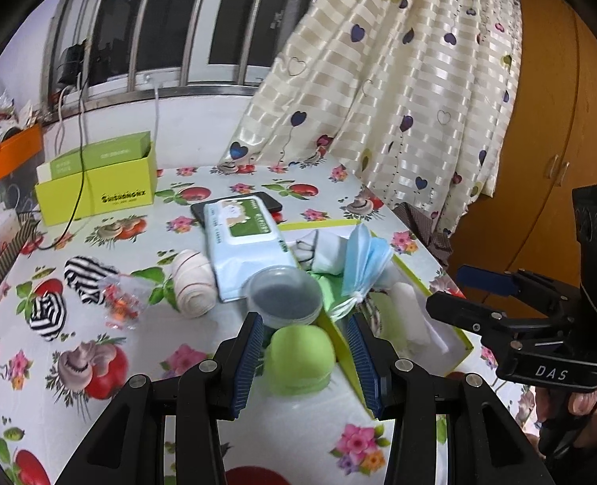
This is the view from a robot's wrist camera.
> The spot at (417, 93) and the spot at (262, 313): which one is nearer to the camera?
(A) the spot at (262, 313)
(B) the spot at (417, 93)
(A)
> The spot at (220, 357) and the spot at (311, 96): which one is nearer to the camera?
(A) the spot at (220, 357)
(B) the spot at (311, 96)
(A)
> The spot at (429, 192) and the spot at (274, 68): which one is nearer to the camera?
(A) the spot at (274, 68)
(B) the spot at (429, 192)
(A)
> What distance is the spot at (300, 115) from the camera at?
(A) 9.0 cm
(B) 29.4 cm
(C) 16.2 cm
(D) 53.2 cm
(D)
